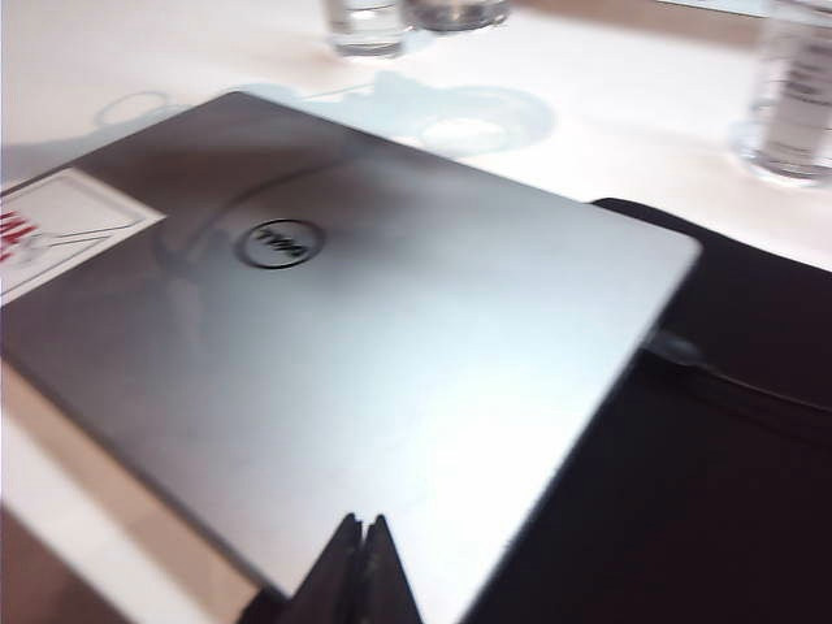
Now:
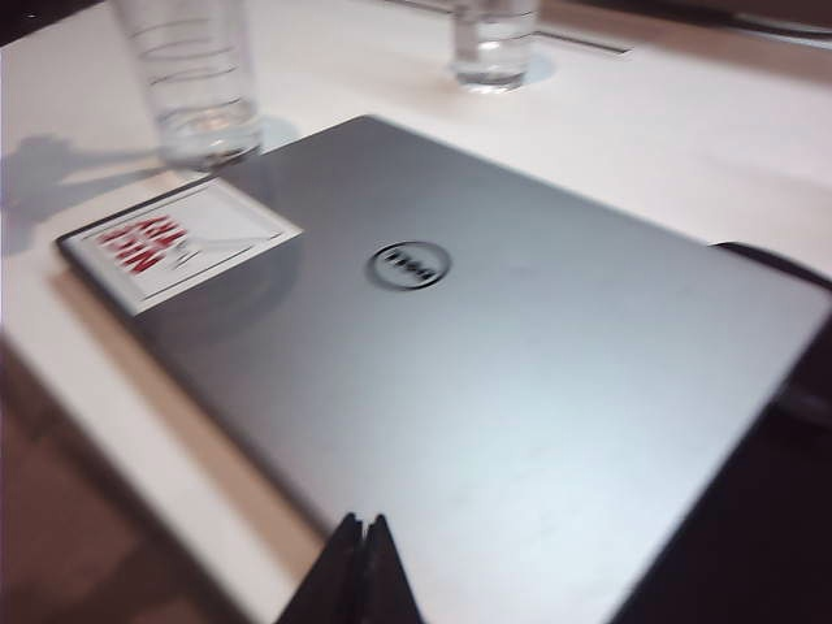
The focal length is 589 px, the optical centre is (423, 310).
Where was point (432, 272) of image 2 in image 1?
[305, 248]
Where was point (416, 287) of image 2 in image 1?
[289, 265]
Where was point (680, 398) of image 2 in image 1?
[551, 350]
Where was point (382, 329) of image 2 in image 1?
[254, 311]
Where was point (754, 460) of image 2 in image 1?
[624, 403]
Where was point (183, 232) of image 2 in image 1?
[34, 226]
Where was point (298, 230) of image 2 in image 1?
[160, 216]
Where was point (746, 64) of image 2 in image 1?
[618, 25]
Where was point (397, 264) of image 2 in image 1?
[268, 243]
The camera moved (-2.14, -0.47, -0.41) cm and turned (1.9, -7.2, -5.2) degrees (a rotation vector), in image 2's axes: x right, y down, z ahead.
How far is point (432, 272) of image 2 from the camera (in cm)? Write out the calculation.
Same point in image 1: (305, 248)
Lens distortion: small
Without the rotation = (305, 248) rotated by (-1.9, 7.2, 5.2) degrees = (386, 262)
Shift in x = 386 - 432 = -46 px
Pixels from centre = 386 - 423 = -37 px
Depth = (focal length * move right - pixels from centre * move ahead) / shift = (589 * (-2.14) - (-37) * (-0.41)) / (-46) = (-1260.46 - 15.17) / (-46) = -1275.63 / (-46) = 27.7 cm
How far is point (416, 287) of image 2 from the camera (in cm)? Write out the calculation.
Same point in image 1: (289, 265)
Lens distortion: small
Without the rotation = (289, 265) rotated by (-1.9, 7.2, 5.2) degrees = (369, 277)
Shift in x = 369 - 416 = -47 px
Pixels from centre = 369 - 423 = -54 px
Depth = (focal length * move right - pixels from centre * move ahead) / shift = (589 * (-2.14) - (-54) * (-0.41)) / (-47) = (-1260.46 - 22.14) / (-47) = -1282.6 / (-47) = 27.3 cm
